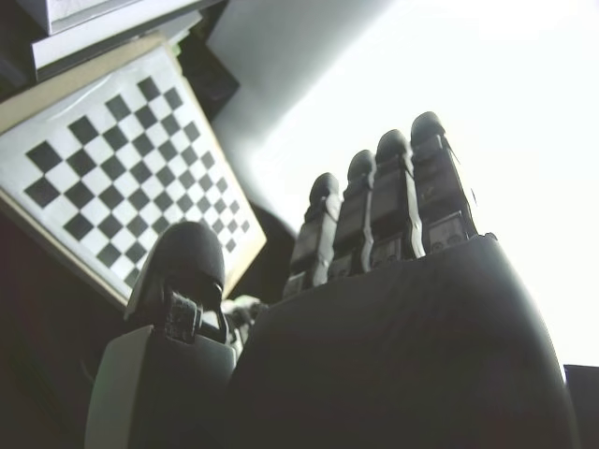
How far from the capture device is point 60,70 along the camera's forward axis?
0.178 meters

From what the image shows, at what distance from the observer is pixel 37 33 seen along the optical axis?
14.7cm

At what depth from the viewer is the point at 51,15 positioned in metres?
0.140
